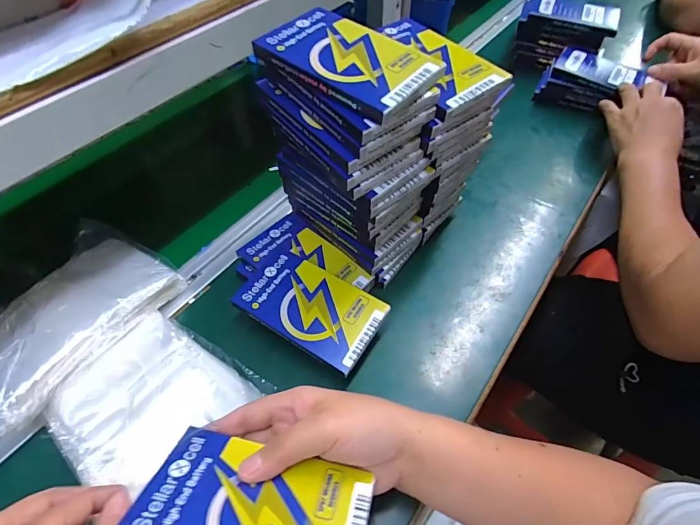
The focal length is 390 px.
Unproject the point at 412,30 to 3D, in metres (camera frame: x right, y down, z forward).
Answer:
(0.059, -0.221, 0.375)

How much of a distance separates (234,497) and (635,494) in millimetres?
260

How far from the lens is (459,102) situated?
12.29 inches

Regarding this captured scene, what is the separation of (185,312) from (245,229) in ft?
0.42

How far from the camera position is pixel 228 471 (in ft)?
0.82

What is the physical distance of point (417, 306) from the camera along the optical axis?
0.41 metres

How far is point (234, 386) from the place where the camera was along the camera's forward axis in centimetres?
35.0

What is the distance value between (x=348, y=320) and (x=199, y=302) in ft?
0.57

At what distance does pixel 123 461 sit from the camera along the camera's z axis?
0.995 feet

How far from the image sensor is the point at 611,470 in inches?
11.27

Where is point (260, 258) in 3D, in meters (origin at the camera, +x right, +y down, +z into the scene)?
(-0.096, -0.004, 0.424)

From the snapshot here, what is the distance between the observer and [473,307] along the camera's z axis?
0.41 metres

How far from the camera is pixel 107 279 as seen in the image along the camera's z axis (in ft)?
1.32

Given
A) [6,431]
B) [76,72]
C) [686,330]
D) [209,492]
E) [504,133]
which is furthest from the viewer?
[504,133]

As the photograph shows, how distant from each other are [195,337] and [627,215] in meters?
0.49

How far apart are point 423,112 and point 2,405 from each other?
15.83 inches

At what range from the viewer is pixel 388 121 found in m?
0.28

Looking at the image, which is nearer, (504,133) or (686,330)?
(686,330)

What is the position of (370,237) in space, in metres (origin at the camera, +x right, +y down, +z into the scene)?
(0.020, -0.024, 0.375)

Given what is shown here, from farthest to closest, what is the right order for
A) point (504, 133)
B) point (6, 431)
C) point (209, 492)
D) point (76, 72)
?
1. point (504, 133)
2. point (6, 431)
3. point (76, 72)
4. point (209, 492)

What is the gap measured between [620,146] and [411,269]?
326 mm

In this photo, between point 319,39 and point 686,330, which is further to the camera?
point 686,330

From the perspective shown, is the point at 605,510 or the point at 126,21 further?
the point at 126,21
